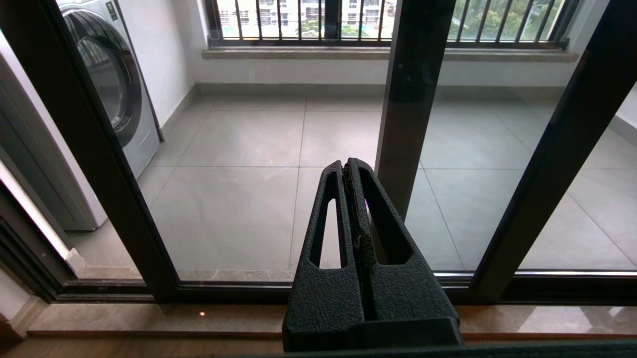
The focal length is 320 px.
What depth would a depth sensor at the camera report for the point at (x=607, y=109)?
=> 0.374 m.
